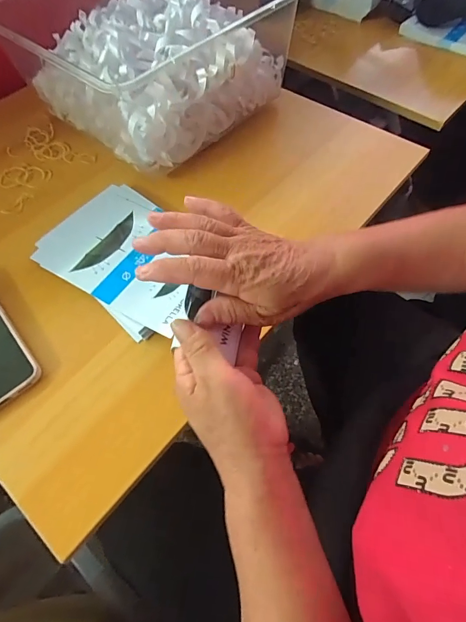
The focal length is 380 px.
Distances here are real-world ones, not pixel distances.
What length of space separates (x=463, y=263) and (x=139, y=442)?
31.6cm

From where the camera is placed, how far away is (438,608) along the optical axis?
0.140 m

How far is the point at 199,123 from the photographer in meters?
0.465

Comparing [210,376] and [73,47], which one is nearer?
[210,376]

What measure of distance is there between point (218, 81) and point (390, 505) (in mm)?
466

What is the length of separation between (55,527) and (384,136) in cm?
58.0

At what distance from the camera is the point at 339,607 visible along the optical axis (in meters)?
0.223

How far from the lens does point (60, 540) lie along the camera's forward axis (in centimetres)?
30.1

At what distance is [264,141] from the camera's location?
0.519 metres

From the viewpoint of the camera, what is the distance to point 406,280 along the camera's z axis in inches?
12.07

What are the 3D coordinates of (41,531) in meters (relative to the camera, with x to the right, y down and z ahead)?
(-0.145, 0.167, 0.305)

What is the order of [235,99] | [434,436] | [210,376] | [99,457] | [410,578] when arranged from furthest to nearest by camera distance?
[235,99]
[99,457]
[210,376]
[434,436]
[410,578]

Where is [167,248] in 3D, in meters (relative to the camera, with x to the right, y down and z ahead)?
(-0.045, -0.044, 0.264)

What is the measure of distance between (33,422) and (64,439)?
3.2 cm

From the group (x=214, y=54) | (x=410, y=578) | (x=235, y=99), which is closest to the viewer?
(x=410, y=578)

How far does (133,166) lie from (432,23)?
0.710 meters

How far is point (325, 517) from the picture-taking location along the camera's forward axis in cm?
30.3

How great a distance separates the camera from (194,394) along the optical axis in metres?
0.237

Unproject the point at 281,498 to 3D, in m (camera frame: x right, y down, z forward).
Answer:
(0.029, 0.111, 0.227)

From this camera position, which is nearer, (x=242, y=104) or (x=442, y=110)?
(x=242, y=104)

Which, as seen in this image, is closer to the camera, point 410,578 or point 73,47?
point 410,578

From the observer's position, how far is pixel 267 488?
226 mm

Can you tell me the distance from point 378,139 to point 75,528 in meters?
0.562
